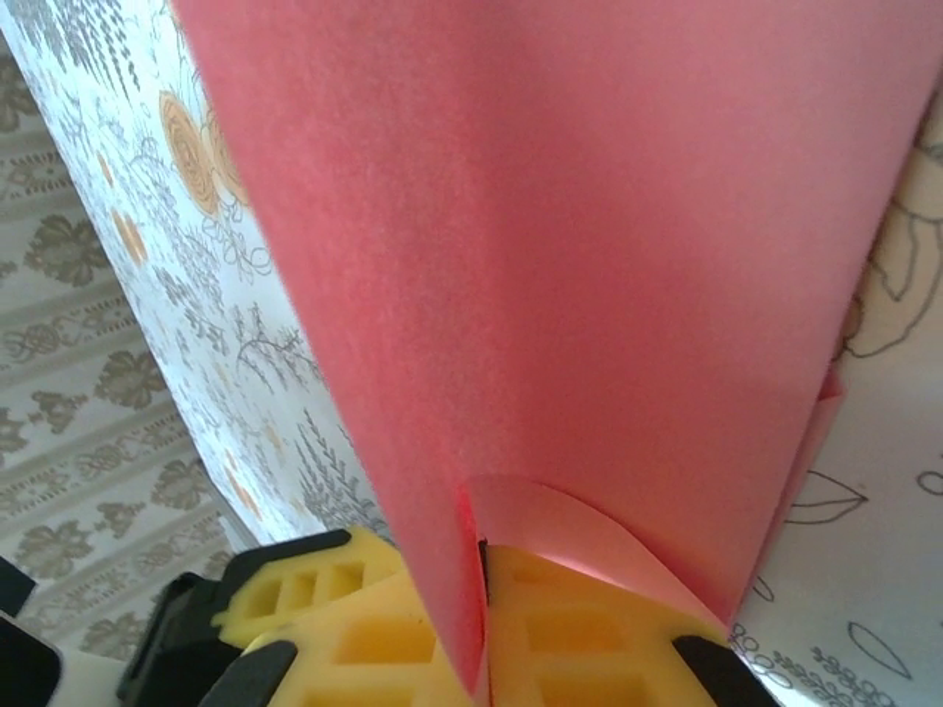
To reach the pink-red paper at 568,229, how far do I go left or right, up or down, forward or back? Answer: Looks like 0.4 in right, 2.2 in up and 0.1 in forward.
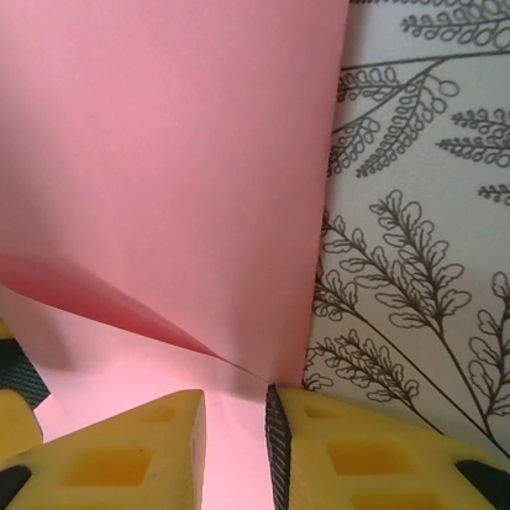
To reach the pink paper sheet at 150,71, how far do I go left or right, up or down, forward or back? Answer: Looks like 0.6 in left, 2.4 in up and 0.6 in forward.
